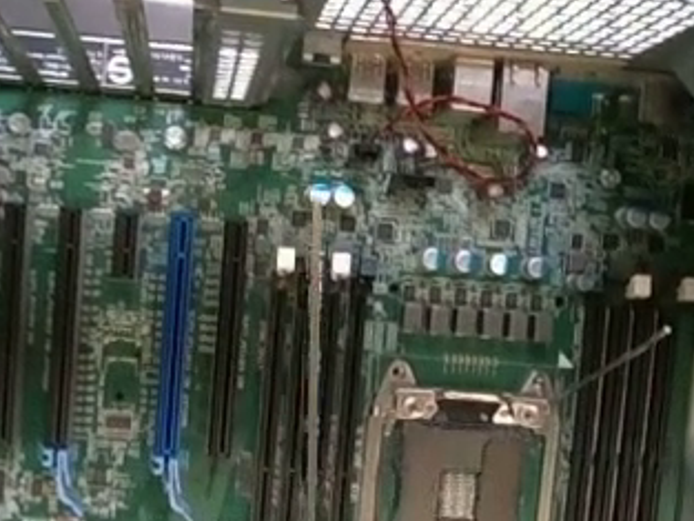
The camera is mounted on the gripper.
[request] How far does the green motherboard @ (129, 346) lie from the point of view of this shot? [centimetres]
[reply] 32.5
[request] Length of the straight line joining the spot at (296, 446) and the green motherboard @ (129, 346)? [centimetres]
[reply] 7.5
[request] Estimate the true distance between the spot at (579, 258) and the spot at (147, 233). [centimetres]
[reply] 17.0
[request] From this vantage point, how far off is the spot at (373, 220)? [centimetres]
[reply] 34.6
